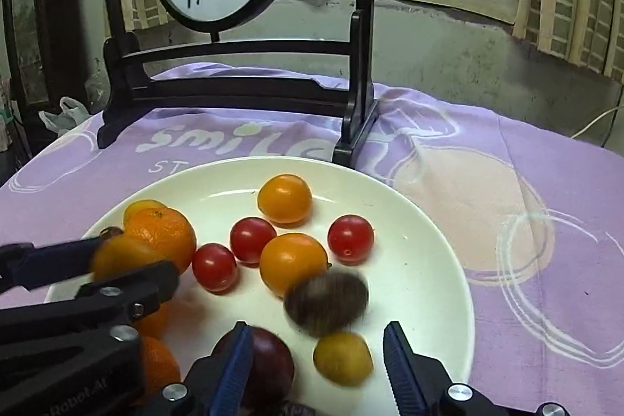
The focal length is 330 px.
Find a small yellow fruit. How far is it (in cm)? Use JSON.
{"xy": [342, 355], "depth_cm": 14.7}
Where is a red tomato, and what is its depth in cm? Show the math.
Position in the image: (250, 233)
Edge pixels: (237, 258), (262, 218)
Apparent span = sqrt((262 - 237)^2 + (258 - 218)^2) = 47 px
True span ≈ 2.9 cm
Distance from the camera = focal length * true span / apparent span = 330 * 2.9 / 47 = 20.4 cm
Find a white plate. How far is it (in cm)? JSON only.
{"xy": [413, 274], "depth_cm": 19.8}
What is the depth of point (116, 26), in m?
0.311
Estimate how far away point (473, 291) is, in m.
0.201
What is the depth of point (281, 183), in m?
0.225
